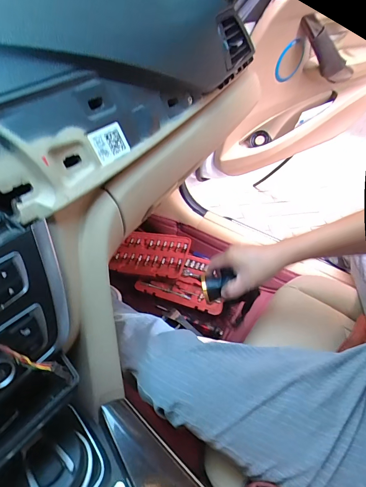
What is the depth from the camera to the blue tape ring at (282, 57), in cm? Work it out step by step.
Edges: (301, 38), (279, 83)
Real size across the line of sight: about 15.7 cm
Size in the image = sqrt((301 - 279)^2 + (83 - 38)^2) = 50 px
Focal length: about 310 px
Distance from the camera = focal length * real size / size in the image = 310 * 15.7 / 50 = 97.3 cm
